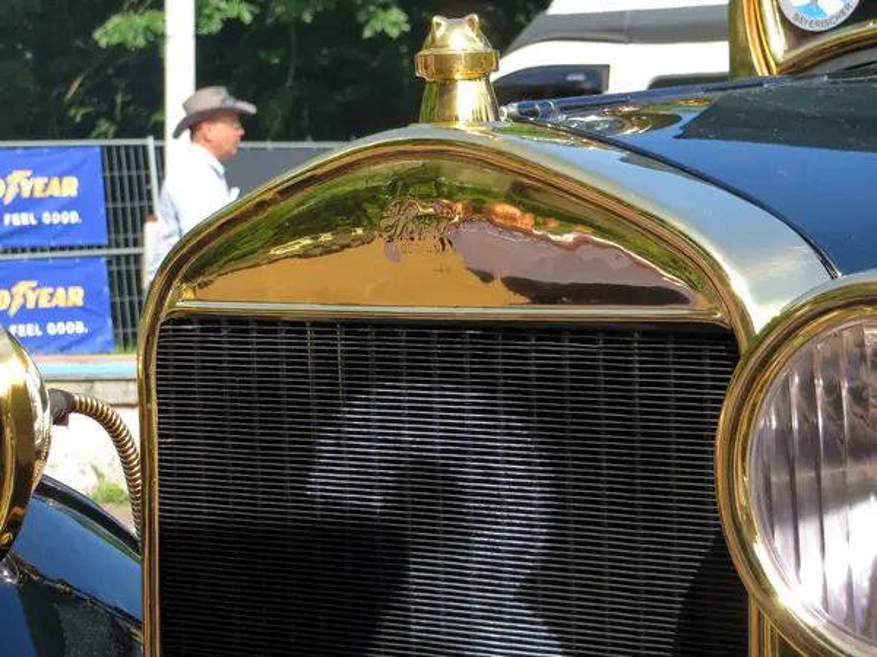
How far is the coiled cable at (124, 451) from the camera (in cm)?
255.7
